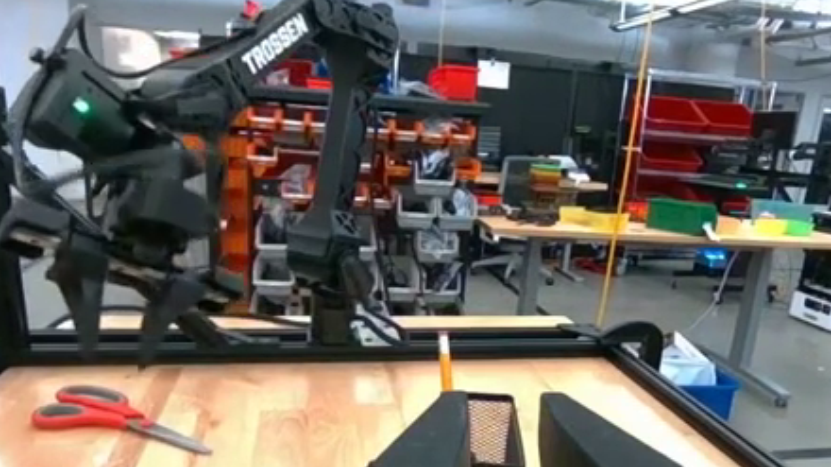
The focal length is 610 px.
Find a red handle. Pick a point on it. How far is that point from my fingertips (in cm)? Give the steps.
Where the fingertips would meet: at (502, 414), depth: about 10.9 cm
Red handle: at (59, 415), depth: about 55.9 cm
Forward = object depth - fingertip depth = 55.9 - 10.9 = 45.0 cm
Right of the fingertips: about -36.4 cm
Down from the fingertips: about 7.8 cm
Distance = sqrt(forward^2 + right^2 + down^2) = sqrt(45.0^2 + (-36.4)^2 + 7.8^2) = 58.4 cm
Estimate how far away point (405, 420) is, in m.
0.615
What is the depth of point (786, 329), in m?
3.850
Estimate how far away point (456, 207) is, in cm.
224.3
